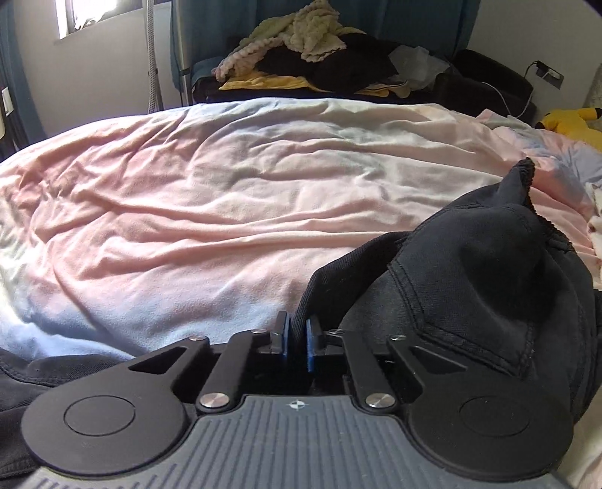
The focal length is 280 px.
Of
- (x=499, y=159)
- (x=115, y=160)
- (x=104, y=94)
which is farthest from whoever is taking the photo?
(x=104, y=94)

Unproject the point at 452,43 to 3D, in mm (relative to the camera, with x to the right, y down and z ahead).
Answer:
(964, -1292, 1188)

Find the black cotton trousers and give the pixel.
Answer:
(470, 286)

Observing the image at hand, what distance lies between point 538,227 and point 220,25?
1.413 metres

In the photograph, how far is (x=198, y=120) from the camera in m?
0.342

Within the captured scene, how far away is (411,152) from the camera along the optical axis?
0.358 m

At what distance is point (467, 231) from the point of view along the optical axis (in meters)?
0.170

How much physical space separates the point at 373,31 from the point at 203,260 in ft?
4.992

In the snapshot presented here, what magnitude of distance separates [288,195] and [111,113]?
1.471 metres

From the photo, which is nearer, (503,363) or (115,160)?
(503,363)

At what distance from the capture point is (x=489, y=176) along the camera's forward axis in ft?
1.102

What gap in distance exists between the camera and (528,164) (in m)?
0.239

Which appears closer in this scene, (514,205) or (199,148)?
(514,205)

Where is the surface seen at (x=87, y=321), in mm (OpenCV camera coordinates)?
(-173, 58, 179)

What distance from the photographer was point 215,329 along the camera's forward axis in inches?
7.38

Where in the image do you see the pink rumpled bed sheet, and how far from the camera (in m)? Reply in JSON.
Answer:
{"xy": [211, 211], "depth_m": 0.263}

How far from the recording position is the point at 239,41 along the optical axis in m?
1.032

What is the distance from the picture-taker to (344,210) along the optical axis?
0.278 meters

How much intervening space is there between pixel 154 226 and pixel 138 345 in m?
0.119
